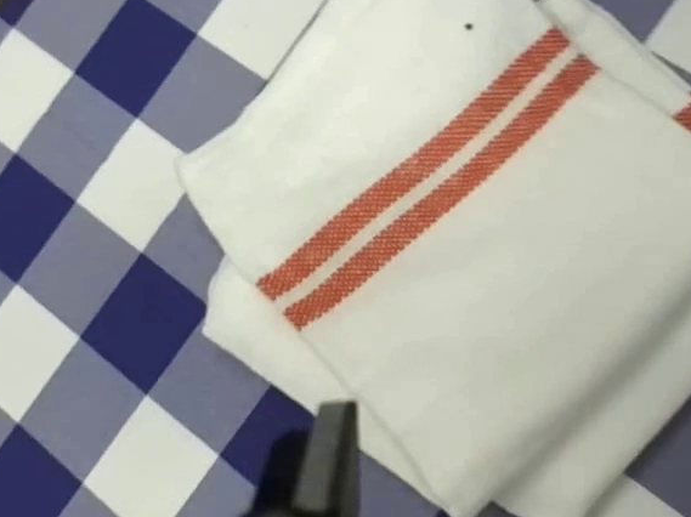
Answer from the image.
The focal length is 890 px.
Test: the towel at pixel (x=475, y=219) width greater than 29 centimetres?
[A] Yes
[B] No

[B]

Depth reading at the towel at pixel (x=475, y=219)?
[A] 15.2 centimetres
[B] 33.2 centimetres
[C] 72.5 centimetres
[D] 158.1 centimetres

[B]

